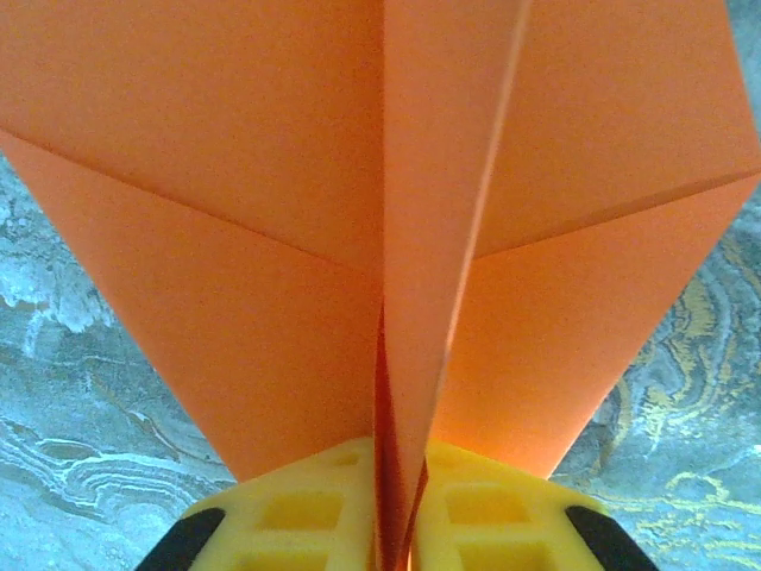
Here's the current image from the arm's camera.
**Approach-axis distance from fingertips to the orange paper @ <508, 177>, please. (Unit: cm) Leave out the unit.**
0.6

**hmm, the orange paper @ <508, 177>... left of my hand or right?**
right

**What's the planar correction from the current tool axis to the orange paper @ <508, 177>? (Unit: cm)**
right 1.8, then up 5.5

